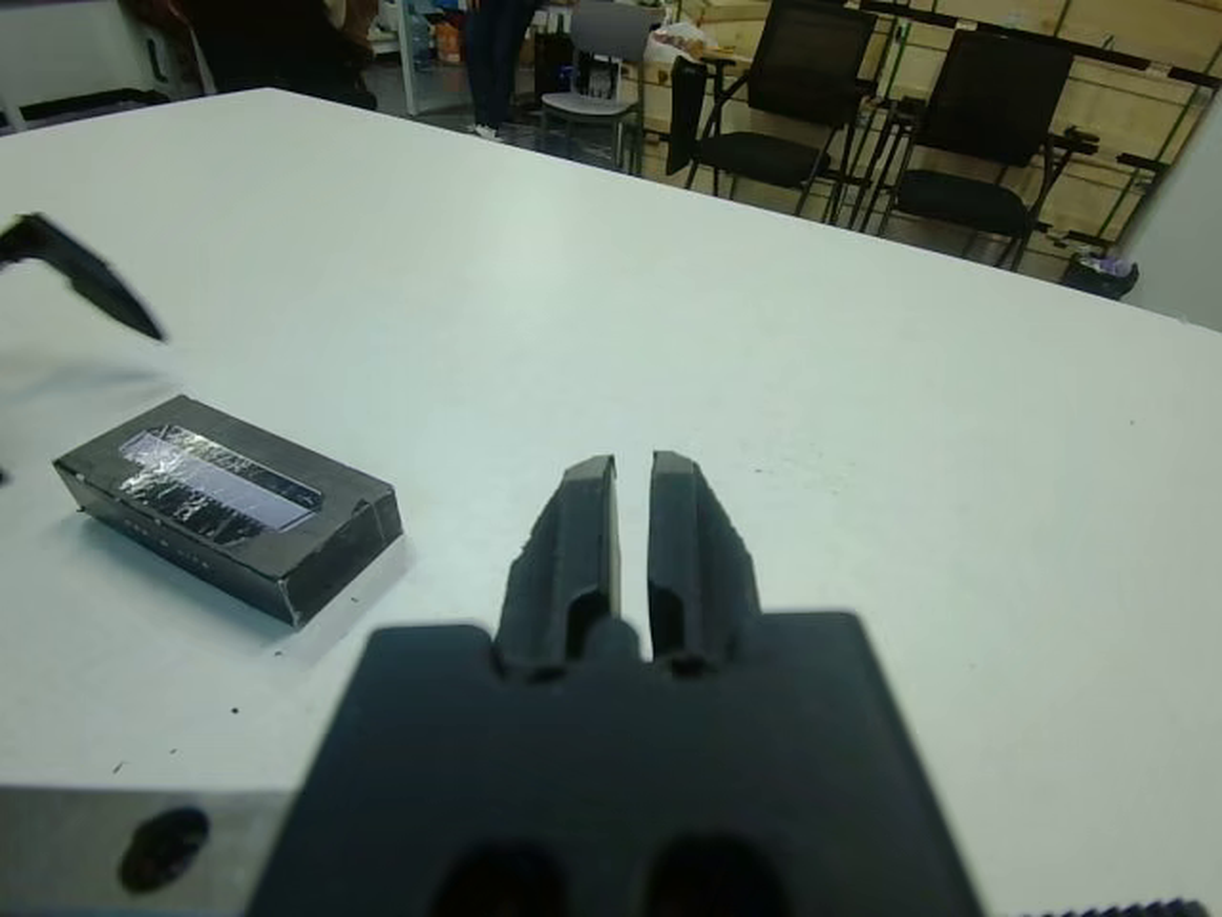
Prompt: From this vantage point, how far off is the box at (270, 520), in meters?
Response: about 0.201 m

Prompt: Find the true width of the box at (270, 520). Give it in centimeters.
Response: about 6.1 cm

